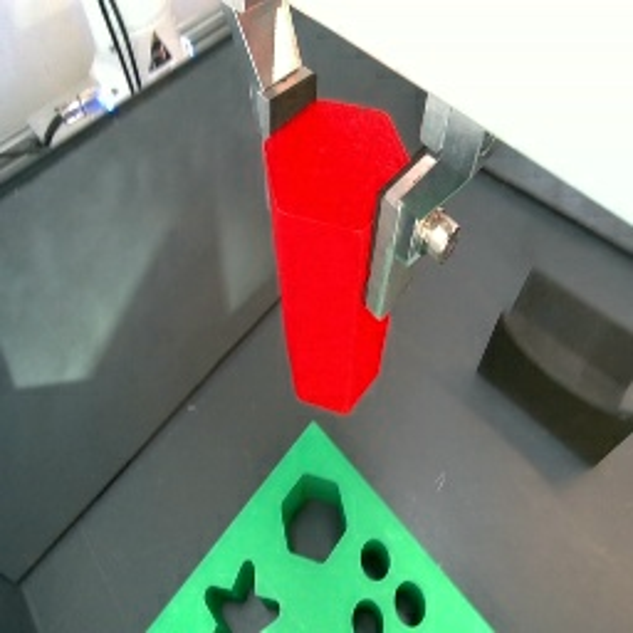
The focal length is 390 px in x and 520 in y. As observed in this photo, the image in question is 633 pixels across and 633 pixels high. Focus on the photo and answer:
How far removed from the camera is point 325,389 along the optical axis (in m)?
0.177

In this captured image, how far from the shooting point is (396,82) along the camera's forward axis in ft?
1.782

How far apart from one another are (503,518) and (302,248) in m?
0.314

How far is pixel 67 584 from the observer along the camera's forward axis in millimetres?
337

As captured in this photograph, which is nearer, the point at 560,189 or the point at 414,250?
the point at 414,250

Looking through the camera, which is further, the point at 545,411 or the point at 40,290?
the point at 545,411

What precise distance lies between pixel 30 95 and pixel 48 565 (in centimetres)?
71.4

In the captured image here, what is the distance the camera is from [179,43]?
0.547 metres

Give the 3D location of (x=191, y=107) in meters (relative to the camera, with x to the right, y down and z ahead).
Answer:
(-0.124, -0.167, 0.406)

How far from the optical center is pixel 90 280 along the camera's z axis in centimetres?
36.0

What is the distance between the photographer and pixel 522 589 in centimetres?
31.5

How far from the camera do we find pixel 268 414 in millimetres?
399

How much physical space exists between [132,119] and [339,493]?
1.076ft

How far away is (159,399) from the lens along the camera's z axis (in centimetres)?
39.3

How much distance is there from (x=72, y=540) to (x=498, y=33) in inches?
16.79

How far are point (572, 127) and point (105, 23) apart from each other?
0.588m

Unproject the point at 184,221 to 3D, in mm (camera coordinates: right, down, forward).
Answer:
(-130, -77, 403)

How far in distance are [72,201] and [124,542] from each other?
0.239 meters

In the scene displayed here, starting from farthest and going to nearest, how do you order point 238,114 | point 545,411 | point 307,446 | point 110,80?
point 110,80
point 238,114
point 545,411
point 307,446

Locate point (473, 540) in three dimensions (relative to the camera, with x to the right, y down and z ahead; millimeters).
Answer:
(143, 144, 334)

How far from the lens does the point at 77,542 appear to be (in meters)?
0.353

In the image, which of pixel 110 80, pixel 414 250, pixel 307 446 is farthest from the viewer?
pixel 110 80

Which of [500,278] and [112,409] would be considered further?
[500,278]
